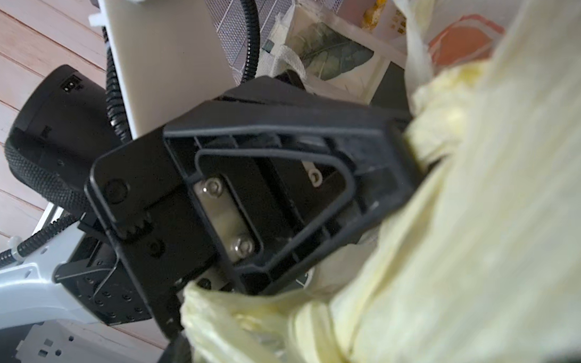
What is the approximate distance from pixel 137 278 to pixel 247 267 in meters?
0.04

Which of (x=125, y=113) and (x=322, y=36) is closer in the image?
(x=125, y=113)

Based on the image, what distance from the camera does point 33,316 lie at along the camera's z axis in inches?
10.46

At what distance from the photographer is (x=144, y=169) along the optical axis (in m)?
0.11

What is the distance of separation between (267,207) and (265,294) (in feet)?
0.08

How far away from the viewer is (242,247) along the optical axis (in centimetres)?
11.8

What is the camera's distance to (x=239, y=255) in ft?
0.39

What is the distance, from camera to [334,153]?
0.08m

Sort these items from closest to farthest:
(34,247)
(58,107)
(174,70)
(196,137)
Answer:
(196,137)
(174,70)
(58,107)
(34,247)

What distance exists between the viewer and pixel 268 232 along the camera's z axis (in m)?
0.12

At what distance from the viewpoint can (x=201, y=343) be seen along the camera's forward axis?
9.2cm

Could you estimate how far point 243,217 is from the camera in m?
0.12

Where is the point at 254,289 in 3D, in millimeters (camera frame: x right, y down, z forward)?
(-13, 32, 116)

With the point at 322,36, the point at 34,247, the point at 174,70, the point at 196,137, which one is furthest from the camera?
the point at 322,36

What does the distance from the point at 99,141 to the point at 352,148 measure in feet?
0.51

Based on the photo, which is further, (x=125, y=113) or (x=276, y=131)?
(x=125, y=113)

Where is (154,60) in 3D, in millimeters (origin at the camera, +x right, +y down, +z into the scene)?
(-50, -41, 122)

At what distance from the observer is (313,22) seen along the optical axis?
325 millimetres

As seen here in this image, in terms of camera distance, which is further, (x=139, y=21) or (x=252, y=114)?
(x=139, y=21)

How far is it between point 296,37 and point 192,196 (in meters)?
0.24

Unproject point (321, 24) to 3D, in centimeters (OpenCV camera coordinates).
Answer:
(2.7, -13.9, 32.9)

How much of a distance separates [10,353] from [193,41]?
389mm
